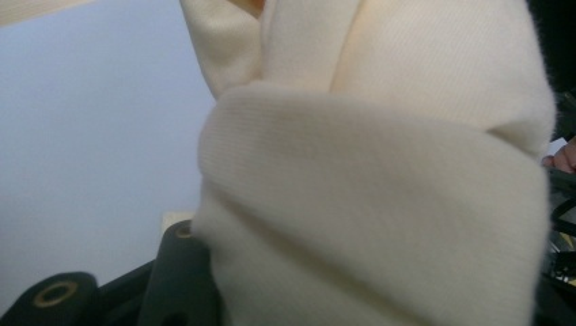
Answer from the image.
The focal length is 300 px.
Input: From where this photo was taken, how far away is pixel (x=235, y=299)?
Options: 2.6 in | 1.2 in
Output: 2.6 in
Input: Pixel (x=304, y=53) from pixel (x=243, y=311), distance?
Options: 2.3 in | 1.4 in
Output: 2.3 in
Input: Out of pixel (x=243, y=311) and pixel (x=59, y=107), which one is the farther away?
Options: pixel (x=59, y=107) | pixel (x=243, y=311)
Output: pixel (x=59, y=107)
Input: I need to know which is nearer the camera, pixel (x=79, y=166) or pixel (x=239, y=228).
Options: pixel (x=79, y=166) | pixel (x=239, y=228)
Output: pixel (x=239, y=228)
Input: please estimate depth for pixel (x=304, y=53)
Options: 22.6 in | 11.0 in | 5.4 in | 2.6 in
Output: 2.6 in
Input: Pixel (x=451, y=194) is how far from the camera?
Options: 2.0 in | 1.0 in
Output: 2.0 in
